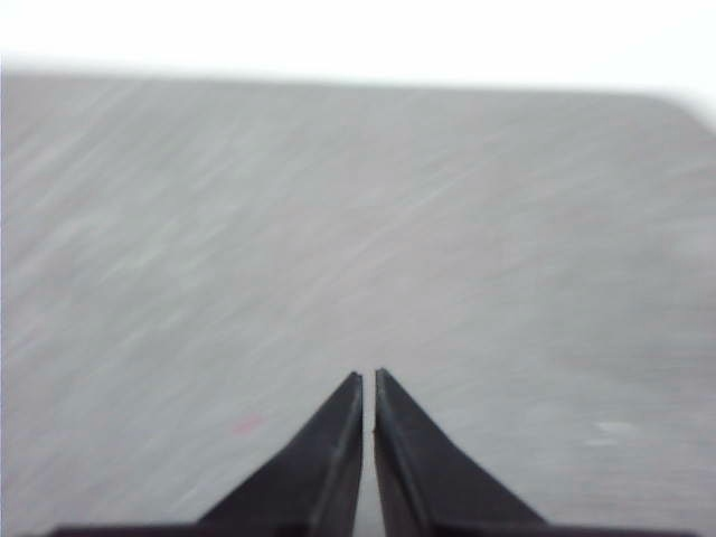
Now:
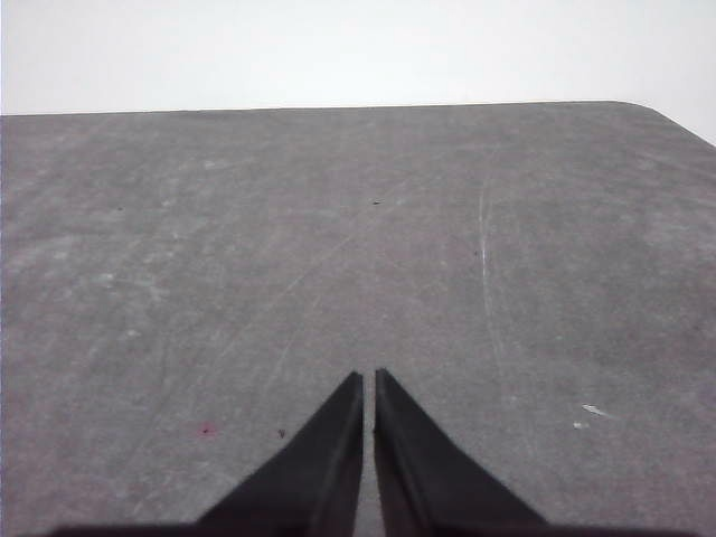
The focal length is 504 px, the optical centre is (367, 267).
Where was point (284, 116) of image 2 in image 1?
[312, 92]
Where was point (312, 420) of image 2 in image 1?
on the gripper
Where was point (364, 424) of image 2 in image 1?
on the gripper
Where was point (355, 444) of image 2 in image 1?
on the gripper
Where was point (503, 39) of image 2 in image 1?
[542, 23]
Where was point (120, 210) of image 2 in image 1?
[152, 189]
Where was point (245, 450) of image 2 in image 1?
hidden
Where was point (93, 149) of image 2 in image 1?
[123, 118]
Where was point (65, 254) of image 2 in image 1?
[101, 233]
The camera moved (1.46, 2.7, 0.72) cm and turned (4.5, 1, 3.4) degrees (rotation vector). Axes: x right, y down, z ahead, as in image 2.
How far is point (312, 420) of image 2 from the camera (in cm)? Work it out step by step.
Match in image 1: it moves with the camera, so can't triangulate
Depth ≈ 9.8 cm
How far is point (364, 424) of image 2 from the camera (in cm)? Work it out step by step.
Match in image 1: it moves with the camera, so can't triangulate
Depth ≈ 11.0 cm
